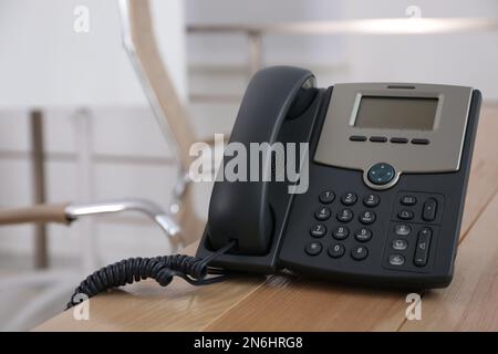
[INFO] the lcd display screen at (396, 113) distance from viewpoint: 86.8 cm
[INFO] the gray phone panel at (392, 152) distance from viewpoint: 84.9 cm
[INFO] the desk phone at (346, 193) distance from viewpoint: 84.0 cm
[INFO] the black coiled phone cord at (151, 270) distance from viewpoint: 84.6 cm
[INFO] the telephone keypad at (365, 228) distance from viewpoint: 81.7 cm
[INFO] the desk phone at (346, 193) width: 18.1 cm
